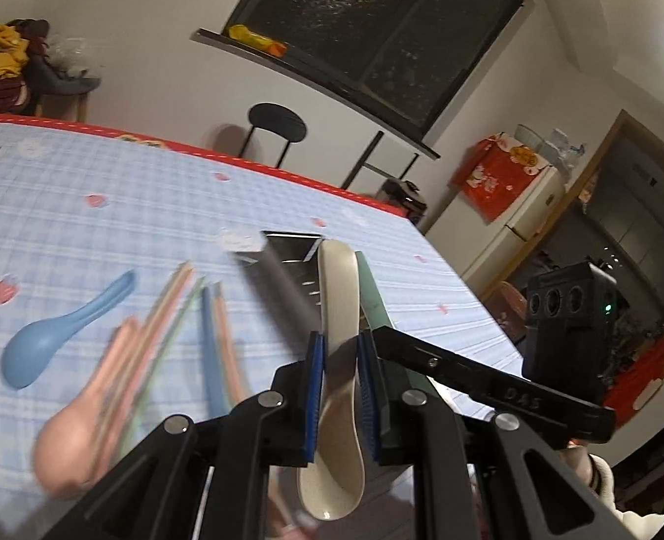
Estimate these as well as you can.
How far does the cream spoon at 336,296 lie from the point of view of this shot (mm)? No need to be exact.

124 mm.

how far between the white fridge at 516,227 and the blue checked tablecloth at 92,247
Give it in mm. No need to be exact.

1999 mm.

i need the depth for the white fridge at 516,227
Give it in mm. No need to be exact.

1644 mm.

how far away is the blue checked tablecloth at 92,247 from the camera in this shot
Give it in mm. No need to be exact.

225 mm.

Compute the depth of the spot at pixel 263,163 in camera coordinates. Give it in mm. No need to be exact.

1311 mm.

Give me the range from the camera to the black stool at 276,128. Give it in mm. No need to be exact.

1066 mm.

